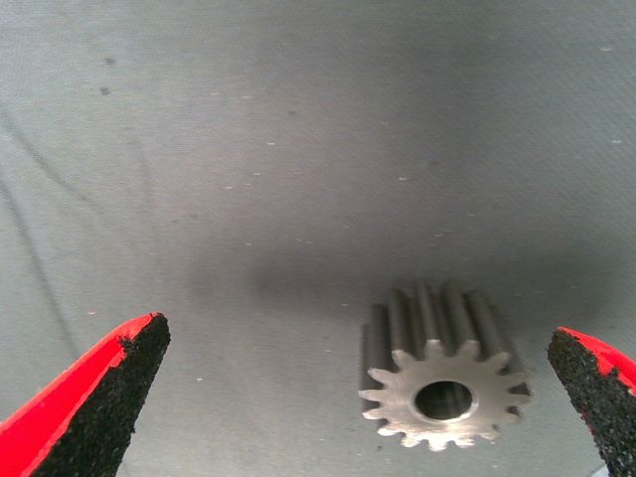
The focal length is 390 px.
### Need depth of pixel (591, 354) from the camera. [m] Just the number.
0.080

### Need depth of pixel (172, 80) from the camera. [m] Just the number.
0.087

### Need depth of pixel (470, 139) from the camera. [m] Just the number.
0.088

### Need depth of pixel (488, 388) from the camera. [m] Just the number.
0.093

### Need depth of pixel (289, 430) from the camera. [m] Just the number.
0.146

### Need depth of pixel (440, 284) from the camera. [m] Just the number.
0.108

